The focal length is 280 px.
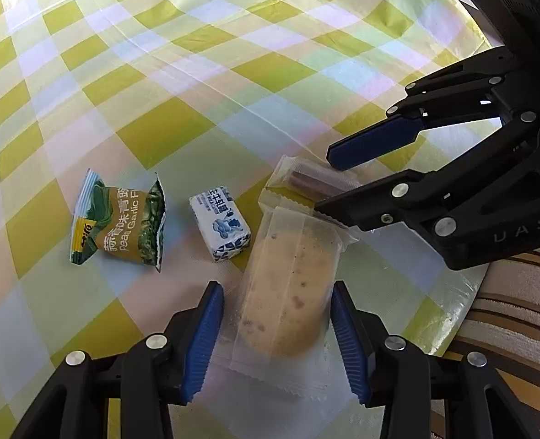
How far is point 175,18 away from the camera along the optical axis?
0.938ft

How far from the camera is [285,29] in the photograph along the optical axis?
275 millimetres

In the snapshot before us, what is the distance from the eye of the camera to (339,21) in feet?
0.965

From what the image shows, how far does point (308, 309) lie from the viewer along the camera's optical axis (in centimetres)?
10.9

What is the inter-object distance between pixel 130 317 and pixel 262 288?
0.068 meters

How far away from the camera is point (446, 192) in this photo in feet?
0.265

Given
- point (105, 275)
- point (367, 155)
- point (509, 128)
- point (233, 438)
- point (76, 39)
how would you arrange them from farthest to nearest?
1. point (76, 39)
2. point (367, 155)
3. point (105, 275)
4. point (233, 438)
5. point (509, 128)

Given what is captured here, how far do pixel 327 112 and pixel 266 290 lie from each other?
0.145 meters

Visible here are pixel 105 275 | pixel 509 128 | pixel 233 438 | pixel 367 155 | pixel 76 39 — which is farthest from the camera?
pixel 76 39

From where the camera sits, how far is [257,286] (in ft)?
0.375

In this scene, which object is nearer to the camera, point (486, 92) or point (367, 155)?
point (486, 92)

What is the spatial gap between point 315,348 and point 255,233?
6.5 centimetres

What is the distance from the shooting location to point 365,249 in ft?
0.465

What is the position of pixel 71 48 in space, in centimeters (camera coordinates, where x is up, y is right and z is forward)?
(21.8, -25.7, 24.5)

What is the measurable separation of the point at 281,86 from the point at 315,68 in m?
0.049

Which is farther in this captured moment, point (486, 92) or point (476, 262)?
point (486, 92)

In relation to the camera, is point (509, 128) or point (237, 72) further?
point (237, 72)

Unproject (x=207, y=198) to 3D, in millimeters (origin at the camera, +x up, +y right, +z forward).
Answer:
(10, -31, 136)

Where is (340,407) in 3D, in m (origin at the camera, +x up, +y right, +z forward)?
(-0.083, 0.031, 0.102)

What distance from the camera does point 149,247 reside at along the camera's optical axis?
0.119 metres

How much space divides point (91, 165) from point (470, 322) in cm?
26.0

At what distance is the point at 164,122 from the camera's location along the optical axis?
7.36 inches

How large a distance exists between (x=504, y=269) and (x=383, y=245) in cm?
9.0
